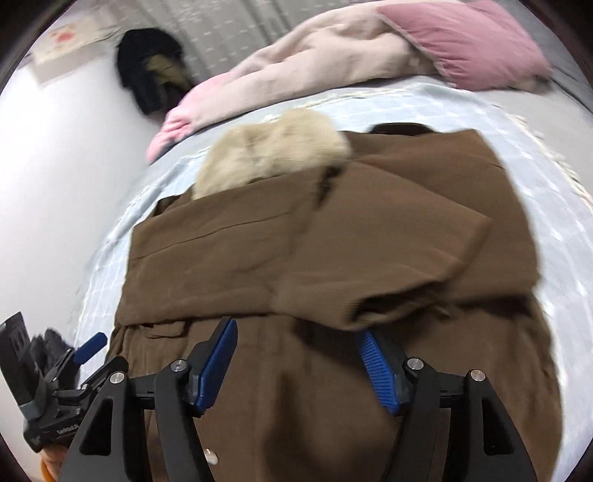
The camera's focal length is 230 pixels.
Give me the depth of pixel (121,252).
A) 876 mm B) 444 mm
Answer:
B
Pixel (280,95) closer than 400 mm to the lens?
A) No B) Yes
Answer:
A
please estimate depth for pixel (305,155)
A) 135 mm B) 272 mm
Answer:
B
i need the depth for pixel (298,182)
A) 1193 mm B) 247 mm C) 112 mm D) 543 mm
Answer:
B
